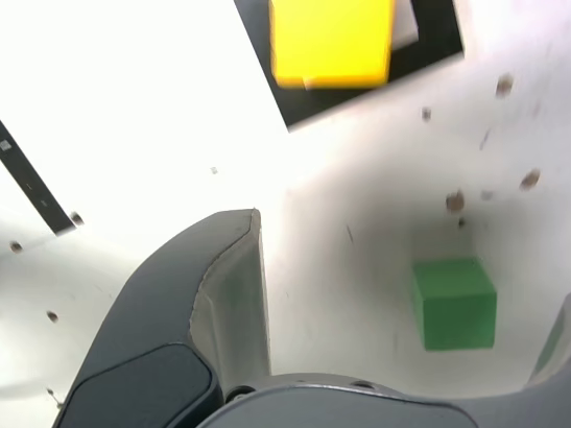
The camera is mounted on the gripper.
Confirm or deny: the green cube located at (453, 302) is wider than 0.08 m.
A: Yes
B: No
B: No
Which one is deeper in the image, the green cube located at (453, 302) or the yellow cube located at (333, 41)?
A: the yellow cube
B: the green cube
B: the green cube
What is the true length of the green cube located at (453, 302), not its size in pixels?
A: 0.11 m
B: 0.06 m
B: 0.06 m
In three-dimensional space, how far apart are the green cube located at (453, 302) and the yellow cube located at (333, 41)?
A: 0.16 m
B: 0.08 m
A: 0.16 m
